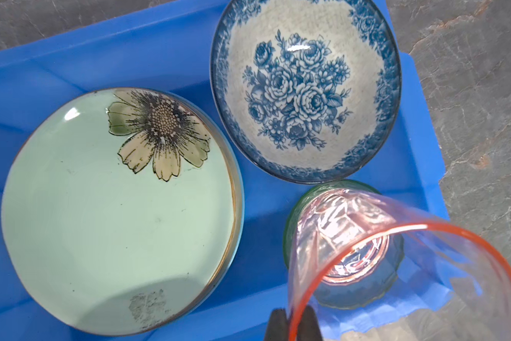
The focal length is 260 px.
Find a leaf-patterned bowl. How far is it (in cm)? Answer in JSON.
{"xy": [306, 74], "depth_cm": 19.9}
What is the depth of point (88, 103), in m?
0.231
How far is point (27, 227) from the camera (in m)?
0.223
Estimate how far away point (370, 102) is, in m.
0.182
